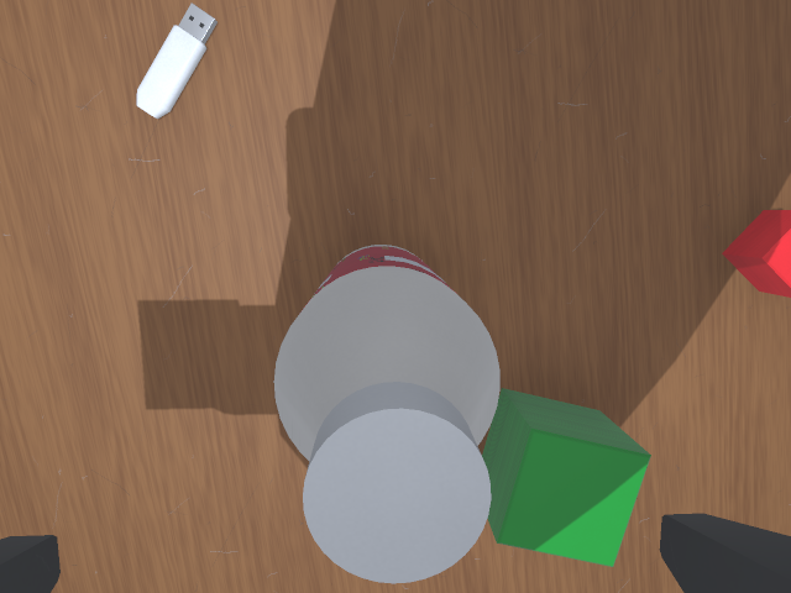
1. The plug, relative to the gripper: left side or right side?
a: left
b: right
a
2. The block at (560, 478), relative to the gripper: left side or right side?
a: left
b: right
b
3. The block at (765, 252), relative to the gripper: left side or right side?
a: left
b: right
b
4. The spot at pixel (596, 73), relative to the gripper: left side or right side?
a: right
b: left
a
5. The spot at pixel (80, 489), relative to the gripper: left side or right side?
a: right
b: left
b
6. How far apart are the jaw tips and the bottle?
0.02m.
7. In the gripper frame, how far must I translate up or down so I'm aligned with the block at (765, 252)?
a: 0.04m up
b: 0.04m down
a
